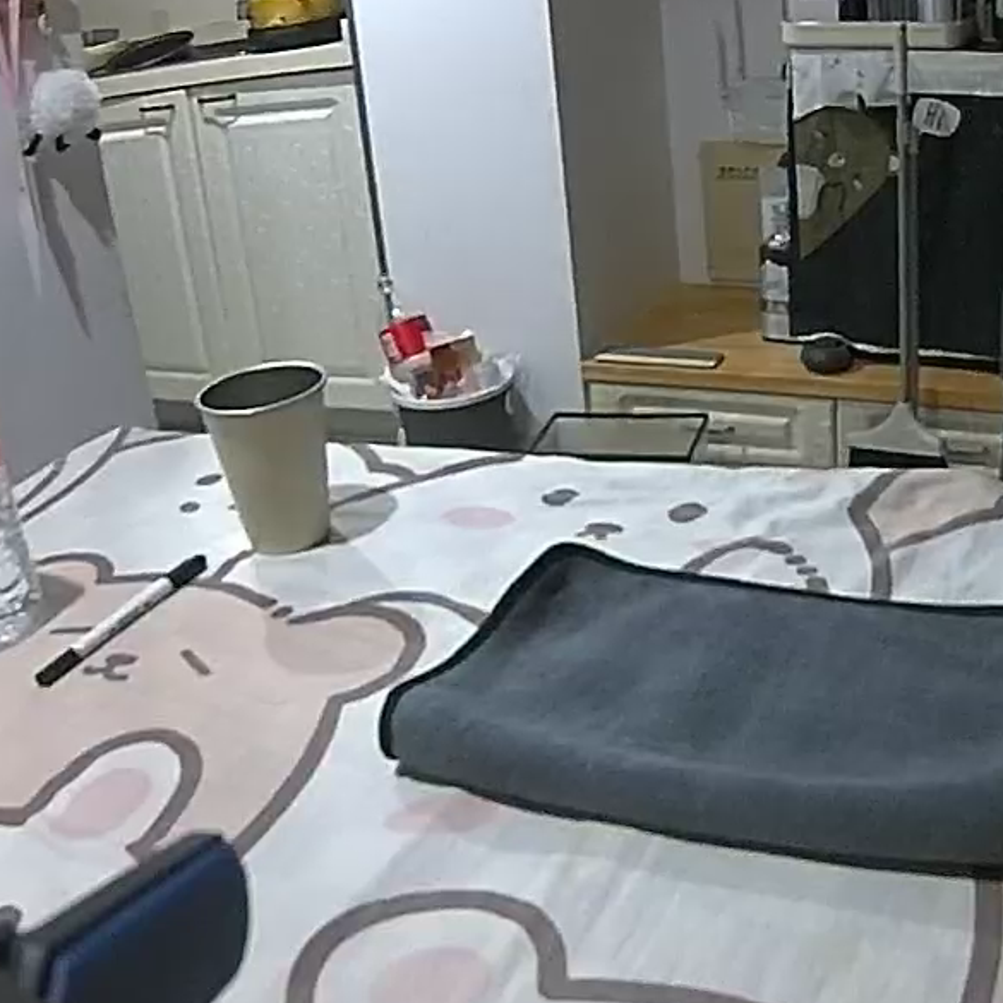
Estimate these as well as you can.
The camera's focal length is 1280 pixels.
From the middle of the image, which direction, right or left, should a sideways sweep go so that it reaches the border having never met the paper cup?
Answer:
right
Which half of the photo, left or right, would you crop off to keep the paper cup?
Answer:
right
